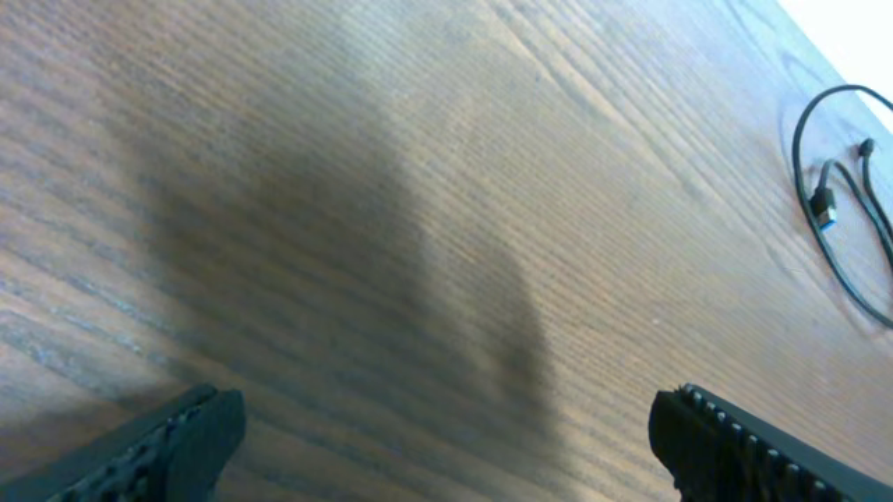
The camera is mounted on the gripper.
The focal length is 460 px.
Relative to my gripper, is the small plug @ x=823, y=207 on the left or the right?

right

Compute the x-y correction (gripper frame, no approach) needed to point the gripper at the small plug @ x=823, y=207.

right 260 millimeters, down 37 millimeters

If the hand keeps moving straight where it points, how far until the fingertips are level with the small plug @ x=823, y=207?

roughly 223 millimeters

